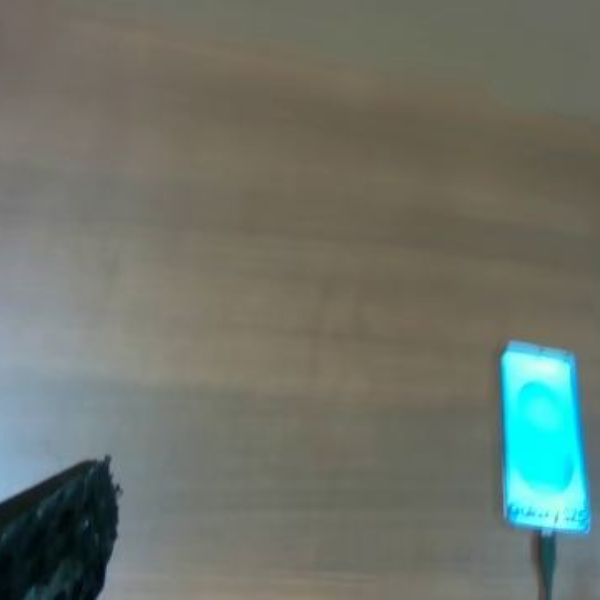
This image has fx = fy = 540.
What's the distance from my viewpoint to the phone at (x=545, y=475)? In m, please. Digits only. 0.429
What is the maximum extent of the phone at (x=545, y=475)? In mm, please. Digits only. 156
